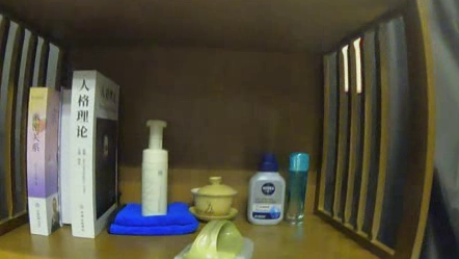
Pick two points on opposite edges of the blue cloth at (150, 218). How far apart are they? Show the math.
Actual size: about 12.7 cm
Endpoints: (113, 218), (195, 218)
Apparent size = 195 - 113 = 82 px
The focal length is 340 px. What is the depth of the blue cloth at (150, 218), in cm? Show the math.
Distance from the camera = focal length * actual size / apparent size = 340 * 12.7 / 82 = 52.7 cm
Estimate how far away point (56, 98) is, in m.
0.466
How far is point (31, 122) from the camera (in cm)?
43.1
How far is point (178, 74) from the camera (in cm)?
65.2
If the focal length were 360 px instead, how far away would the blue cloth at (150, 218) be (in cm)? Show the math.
Distance from the camera = focal length * actual size / apparent size = 360 * 12.7 / 82 = 55.8 cm
